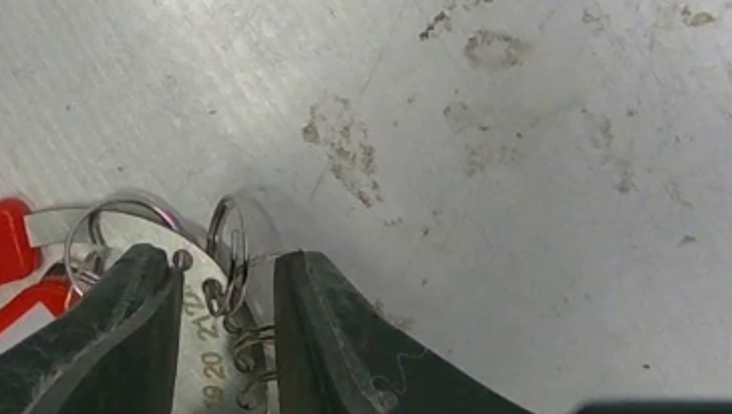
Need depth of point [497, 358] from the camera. 17.3 cm.
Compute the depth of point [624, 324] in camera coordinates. 16.7 cm.
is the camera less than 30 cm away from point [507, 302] Yes.
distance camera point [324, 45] 15.9 cm.
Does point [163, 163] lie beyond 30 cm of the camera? No.
